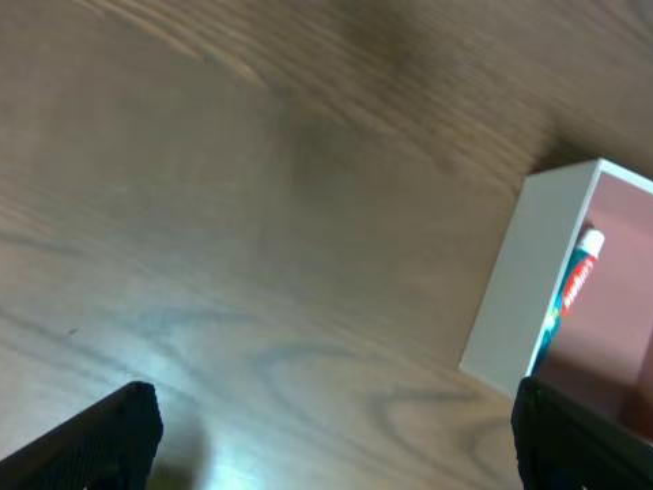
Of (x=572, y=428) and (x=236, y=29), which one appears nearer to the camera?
(x=572, y=428)

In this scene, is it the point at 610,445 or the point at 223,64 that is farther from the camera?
the point at 223,64

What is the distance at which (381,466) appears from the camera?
39.1cm

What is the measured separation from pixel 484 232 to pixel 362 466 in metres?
0.237

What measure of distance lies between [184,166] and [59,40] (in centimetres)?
13.5

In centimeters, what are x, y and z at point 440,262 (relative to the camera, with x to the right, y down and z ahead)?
(10.3, 1.5, 40.0)

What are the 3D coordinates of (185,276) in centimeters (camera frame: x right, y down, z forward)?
(-11.5, 2.6, 36.0)

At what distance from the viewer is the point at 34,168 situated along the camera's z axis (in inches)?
13.35

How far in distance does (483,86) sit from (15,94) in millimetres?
392

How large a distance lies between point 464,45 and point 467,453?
1.232 feet

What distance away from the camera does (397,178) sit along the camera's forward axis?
0.393m

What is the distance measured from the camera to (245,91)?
14.51 inches

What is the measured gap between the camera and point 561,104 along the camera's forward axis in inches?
16.57

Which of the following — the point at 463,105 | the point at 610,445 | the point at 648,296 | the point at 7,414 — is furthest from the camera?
the point at 648,296

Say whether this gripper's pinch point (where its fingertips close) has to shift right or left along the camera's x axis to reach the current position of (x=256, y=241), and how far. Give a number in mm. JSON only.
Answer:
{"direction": "left", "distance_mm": 58}

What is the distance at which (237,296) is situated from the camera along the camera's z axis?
36.8 cm

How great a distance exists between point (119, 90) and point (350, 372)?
301 mm

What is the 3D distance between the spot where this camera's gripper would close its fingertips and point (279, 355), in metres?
0.288

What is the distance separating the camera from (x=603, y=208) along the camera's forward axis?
0.404m

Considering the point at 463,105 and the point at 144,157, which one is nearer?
the point at 144,157

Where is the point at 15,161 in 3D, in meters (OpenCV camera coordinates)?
(-0.239, -0.064, 0.336)

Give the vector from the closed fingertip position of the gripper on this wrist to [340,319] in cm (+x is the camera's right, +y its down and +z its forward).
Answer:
(1.3, 3.0, 28.8)

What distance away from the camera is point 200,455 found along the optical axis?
363mm

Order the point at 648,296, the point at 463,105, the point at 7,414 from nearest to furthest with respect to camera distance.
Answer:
1. the point at 7,414
2. the point at 463,105
3. the point at 648,296

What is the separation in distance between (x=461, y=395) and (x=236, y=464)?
0.209 meters

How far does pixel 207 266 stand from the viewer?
0.363 m

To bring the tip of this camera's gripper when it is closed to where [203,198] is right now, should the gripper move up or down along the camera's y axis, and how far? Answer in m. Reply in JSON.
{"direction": "up", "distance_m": 0.072}
